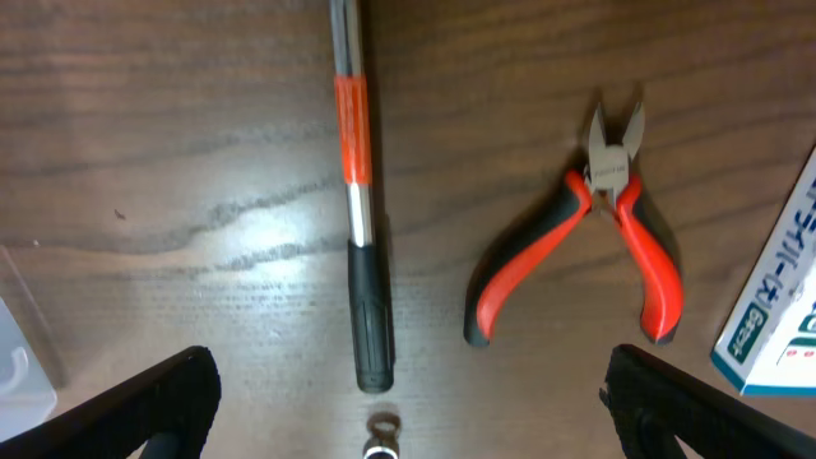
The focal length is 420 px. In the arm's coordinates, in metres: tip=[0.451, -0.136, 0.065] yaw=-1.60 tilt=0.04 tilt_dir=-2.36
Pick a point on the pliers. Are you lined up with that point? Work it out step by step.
Pliers: at (607, 179)
Where the gripper would land: (399, 232)
Gap right in the picture: about 0.071 m
Gap up in the picture: about 0.026 m
Picture right, in the arm's axes = (cos(yaw), sin(yaw)) = (cos(-1.60), sin(-1.60)) = (-0.029, -1.000)
Picture up, in the arm's axes = (-sin(yaw), cos(yaw)) = (1.000, -0.029)
Move = gap right * picture right + gap up * picture up = 0.071 * (-0.029, -1.000) + 0.026 * (1.000, -0.029) = (0.024, -0.072) m
Goal = tip + move = (0.451, -0.136) + (0.024, -0.072) = (0.475, -0.208) m
Distance to move = sqrt(0.024^2 + (-0.072)^2) = 0.076 m
Lined up (within 0.02 m)? 0.076 >= 0.02, so no
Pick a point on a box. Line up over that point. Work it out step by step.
Box: at (763, 356)
Where the gripper would land: (399, 232)
Gap right in the picture: about 0.145 m
Gap up in the picture: about -0.045 m
Picture right, in the arm's axes = (cos(yaw), sin(yaw)) = (cos(-1.60), sin(-1.60)) = (-0.029, -1.000)
Picture up, in the arm's axes = (-sin(yaw), cos(yaw)) = (1.000, -0.029)
Move = gap right * picture right + gap up * picture up = 0.145 * (-0.029, -1.000) + (-0.045) * (1.000, -0.029) = (-0.049, -0.144) m
Goal = tip + move = (0.451, -0.136) + (-0.049, -0.144) = (0.402, -0.280) m
Distance to move = sqrt((-0.049)^2 + (-0.144)^2) = 0.152 m
Lined up before moving (within 0.02 m)? 0.152 >= 0.02, so no
